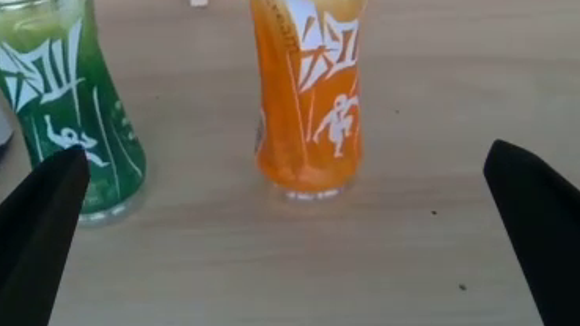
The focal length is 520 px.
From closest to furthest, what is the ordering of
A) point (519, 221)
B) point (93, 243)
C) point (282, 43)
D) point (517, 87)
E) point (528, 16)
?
point (519, 221) < point (282, 43) < point (93, 243) < point (517, 87) < point (528, 16)

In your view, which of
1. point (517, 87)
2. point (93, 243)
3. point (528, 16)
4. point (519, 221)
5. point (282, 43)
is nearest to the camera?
point (519, 221)

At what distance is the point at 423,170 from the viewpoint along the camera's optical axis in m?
0.369

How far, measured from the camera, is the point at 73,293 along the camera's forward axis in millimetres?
294

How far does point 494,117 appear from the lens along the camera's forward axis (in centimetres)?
41.3

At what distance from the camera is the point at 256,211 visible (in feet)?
1.113

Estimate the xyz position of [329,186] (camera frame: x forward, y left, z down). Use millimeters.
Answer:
(319, -23, 15)

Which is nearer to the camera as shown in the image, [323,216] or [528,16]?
[323,216]

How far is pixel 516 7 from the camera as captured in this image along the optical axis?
52.7 cm

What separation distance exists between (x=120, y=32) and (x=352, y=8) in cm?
33.7

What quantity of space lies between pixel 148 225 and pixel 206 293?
0.065 metres

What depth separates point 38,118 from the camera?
26.0 centimetres

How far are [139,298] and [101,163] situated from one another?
3.22 inches

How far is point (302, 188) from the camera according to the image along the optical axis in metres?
0.316

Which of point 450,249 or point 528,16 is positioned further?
point 528,16

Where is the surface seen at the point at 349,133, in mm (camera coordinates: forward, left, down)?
(300, -33, -17)

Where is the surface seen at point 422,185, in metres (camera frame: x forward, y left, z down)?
(0.359, -0.089, 0.015)

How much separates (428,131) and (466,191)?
62 mm

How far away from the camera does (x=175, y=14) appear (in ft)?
1.704

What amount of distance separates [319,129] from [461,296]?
0.128m

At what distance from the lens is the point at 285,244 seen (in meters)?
0.321

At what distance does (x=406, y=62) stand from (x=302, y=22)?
0.825 ft
